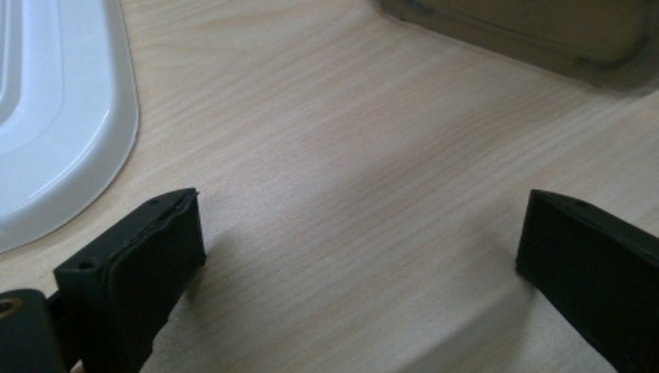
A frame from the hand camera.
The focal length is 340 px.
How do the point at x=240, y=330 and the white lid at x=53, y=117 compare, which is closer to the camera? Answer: point at x=240, y=330
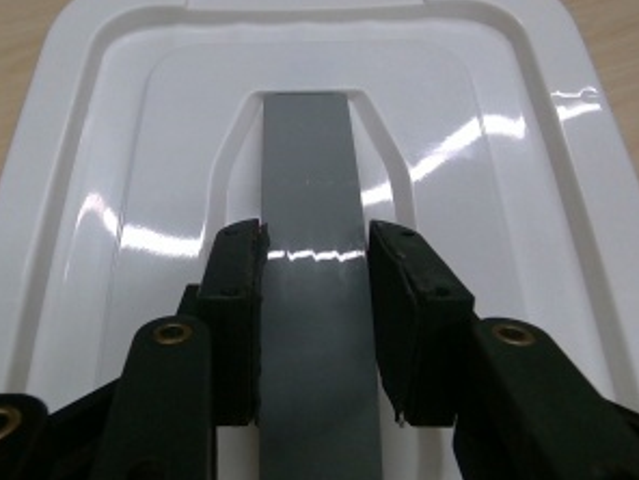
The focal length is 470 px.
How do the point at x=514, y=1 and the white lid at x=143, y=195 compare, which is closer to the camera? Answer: white lid at x=143, y=195
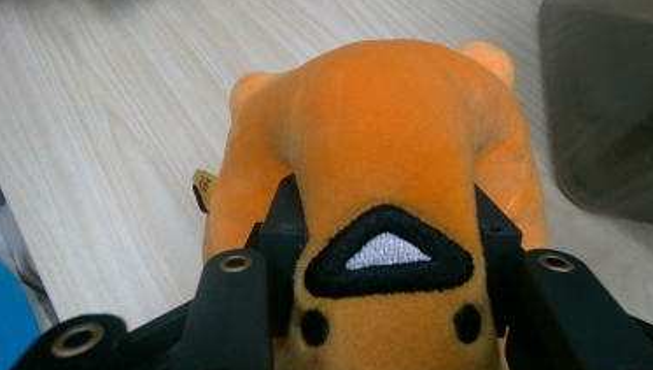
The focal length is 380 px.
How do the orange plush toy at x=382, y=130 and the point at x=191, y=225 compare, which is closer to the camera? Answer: orange plush toy at x=382, y=130
